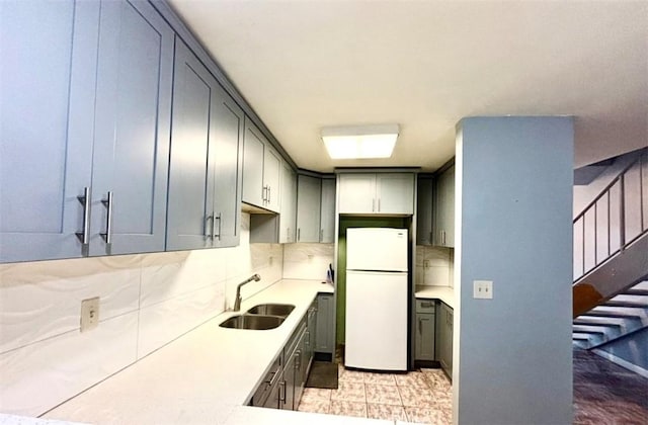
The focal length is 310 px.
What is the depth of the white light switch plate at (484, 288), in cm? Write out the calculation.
Edge pixels: (472, 289), (493, 289)
True size ≈ 13.6 cm
Apparent size = 493 − 472 = 21 px
Depth = focal length × true size ÷ apparent size = 310 × 13.6 ÷ 21 = 200.8 cm
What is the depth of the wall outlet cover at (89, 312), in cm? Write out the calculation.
Edge pixels: (90, 297), (88, 330)
True size ≈ 12.3 cm
Apparent size = √((90 − 88)² + (330 − 297)²) = 33 px
Depth = focal length × true size ÷ apparent size = 310 × 12.3 ÷ 33 = 115.5 cm
